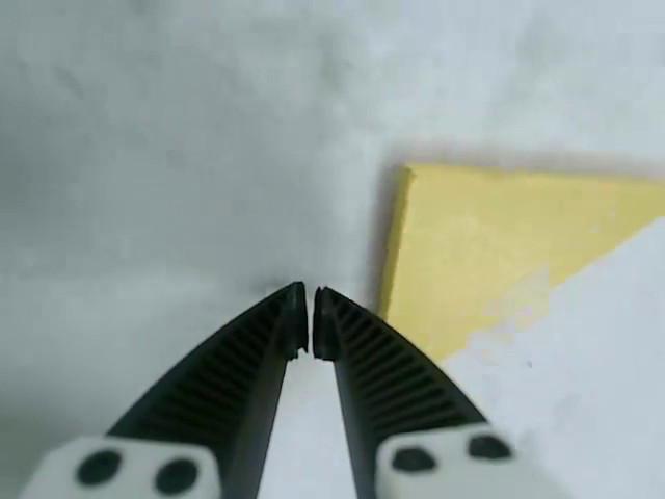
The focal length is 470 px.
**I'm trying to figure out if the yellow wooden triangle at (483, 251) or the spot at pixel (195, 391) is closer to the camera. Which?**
The spot at pixel (195, 391).

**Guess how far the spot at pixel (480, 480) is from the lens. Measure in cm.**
Approximately 7.3 centimeters.

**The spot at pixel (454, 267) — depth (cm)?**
Approximately 15.0 centimeters.

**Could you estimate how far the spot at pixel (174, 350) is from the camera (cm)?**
Approximately 14.7 centimeters.

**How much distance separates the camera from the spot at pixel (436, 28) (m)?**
Approximately 0.119 meters.

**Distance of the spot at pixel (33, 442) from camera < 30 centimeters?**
Yes.

